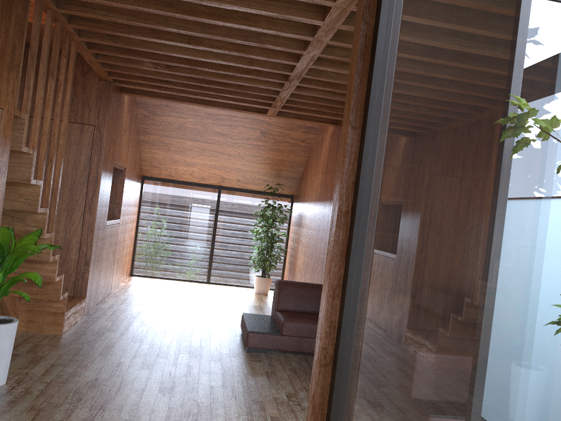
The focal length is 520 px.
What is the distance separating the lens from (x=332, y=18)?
2.83m

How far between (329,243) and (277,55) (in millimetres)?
2028

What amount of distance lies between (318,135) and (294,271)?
1966mm

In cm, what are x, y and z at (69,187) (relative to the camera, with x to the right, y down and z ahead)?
(-204, -22, 510)

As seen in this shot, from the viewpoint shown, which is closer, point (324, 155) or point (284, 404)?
point (284, 404)

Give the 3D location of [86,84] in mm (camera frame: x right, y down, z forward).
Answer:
(-1881, -1214, 5109)

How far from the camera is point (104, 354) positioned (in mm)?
3969

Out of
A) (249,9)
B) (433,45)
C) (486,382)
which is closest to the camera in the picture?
(486,382)

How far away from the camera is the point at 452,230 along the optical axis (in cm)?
125

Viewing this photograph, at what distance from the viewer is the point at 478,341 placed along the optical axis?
1.07 metres

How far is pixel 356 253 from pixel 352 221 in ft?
0.42

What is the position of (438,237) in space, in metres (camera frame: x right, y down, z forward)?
(0.40, 0.07, 1.32)

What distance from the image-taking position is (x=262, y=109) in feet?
19.0

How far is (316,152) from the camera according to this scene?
6969mm

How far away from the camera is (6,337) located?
3.09 meters

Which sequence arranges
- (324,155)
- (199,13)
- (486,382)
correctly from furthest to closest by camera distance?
(324,155)
(199,13)
(486,382)

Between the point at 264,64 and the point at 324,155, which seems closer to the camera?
the point at 264,64

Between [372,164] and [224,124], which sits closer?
[372,164]

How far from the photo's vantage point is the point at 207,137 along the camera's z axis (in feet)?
23.8

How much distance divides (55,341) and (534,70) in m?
4.09

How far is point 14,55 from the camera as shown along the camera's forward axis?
2.70m

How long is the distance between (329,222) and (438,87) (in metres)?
4.32

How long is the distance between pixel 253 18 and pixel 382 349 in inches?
88.2
